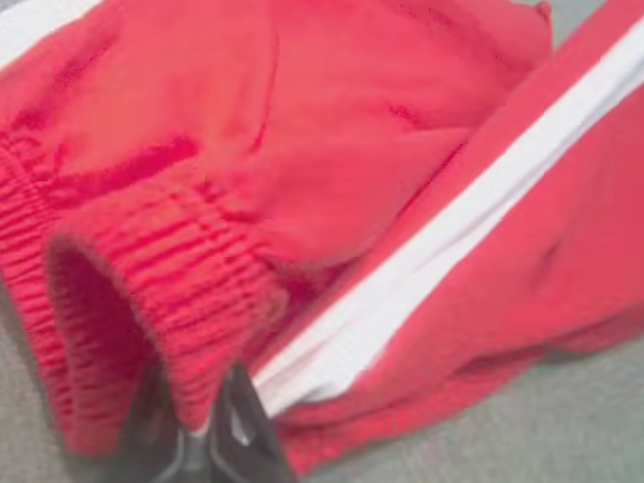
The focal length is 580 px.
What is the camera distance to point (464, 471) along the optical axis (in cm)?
16.8

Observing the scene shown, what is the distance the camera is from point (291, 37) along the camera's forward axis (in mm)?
206

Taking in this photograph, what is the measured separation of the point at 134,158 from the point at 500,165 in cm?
8.8

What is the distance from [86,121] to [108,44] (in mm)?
39

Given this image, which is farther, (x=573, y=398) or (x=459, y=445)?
(x=573, y=398)

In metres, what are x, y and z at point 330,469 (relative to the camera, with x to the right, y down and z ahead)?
(0.003, 0.058, 0.143)

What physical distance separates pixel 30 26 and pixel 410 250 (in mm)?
128

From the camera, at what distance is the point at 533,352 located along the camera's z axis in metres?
0.19

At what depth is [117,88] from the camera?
160mm

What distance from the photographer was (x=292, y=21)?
0.22 meters

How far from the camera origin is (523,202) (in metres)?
0.16

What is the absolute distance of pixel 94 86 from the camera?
160mm

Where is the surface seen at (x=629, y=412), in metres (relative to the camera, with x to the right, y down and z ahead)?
(0.104, 0.059, 0.212)

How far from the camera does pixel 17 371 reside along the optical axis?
0.12 meters

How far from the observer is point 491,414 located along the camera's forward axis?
0.18 meters

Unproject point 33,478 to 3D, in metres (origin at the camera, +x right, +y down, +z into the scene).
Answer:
(-0.063, 0.052, 0.112)

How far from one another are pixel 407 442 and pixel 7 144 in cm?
13.3

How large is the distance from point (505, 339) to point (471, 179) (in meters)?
0.05

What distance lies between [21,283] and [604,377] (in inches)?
7.61
